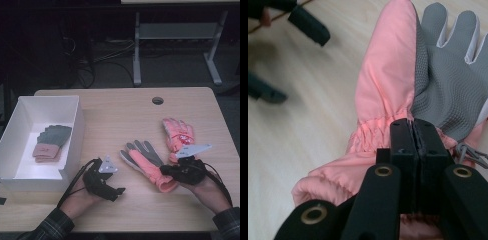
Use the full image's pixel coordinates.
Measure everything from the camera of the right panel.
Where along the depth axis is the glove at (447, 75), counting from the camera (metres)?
Depth: 0.15 metres.

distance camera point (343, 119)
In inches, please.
7 inches or so.

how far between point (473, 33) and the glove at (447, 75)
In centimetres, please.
About 7 centimetres apart.

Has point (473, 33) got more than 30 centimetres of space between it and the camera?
no

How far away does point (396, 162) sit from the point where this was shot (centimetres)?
About 8 centimetres from the camera.

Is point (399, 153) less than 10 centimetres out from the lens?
yes

